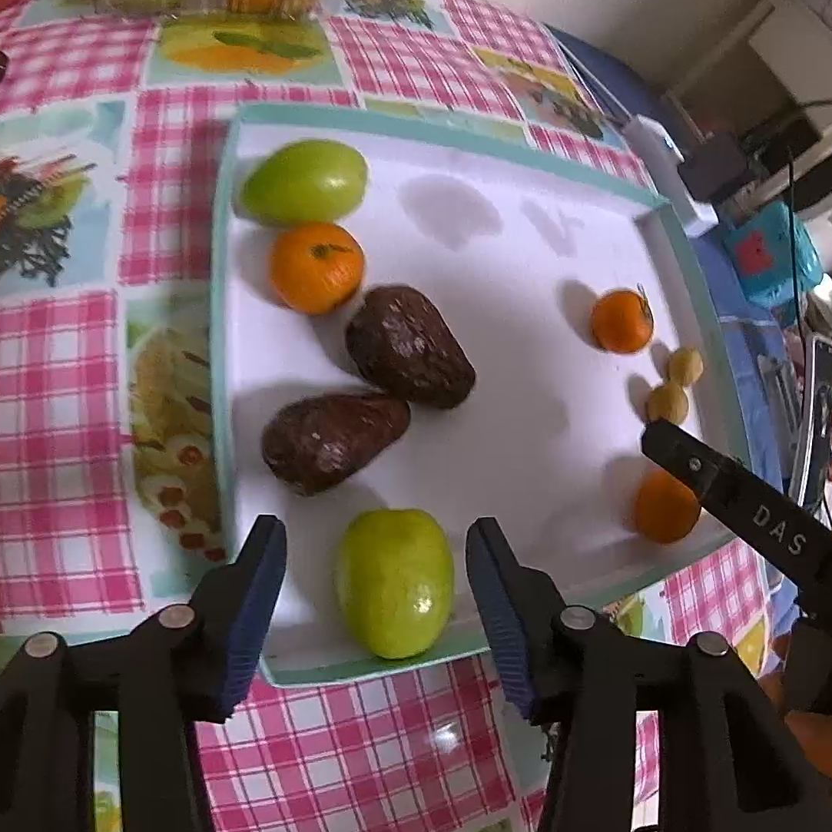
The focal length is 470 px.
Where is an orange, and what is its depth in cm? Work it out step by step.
Pixel: (314, 258)
Edges: (270, 268), (363, 268)
Span in the image = 363 - 270 = 93 px
Actual span ≈ 3.4 cm
Distance = focal length * actual span / span in the image = 470 * 3.4 / 93 = 17.2 cm
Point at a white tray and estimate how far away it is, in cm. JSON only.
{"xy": [506, 234], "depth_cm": 23.2}
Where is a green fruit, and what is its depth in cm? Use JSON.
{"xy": [395, 560], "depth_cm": 13.5}
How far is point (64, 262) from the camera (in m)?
0.160
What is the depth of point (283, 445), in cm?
14.2
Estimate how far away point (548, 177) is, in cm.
24.2
